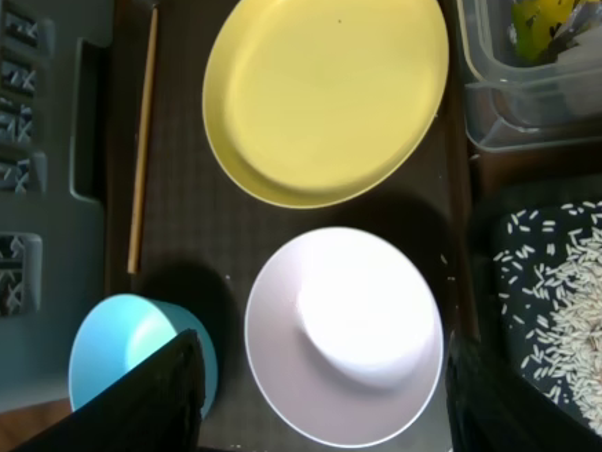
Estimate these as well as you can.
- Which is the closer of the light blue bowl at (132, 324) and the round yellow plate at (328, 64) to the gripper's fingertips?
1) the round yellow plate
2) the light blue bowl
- 1
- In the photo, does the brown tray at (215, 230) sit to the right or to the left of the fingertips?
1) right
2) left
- 2
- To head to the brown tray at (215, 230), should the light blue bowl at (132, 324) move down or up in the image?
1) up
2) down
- 1
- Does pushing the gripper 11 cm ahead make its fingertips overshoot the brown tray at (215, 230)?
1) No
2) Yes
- 1
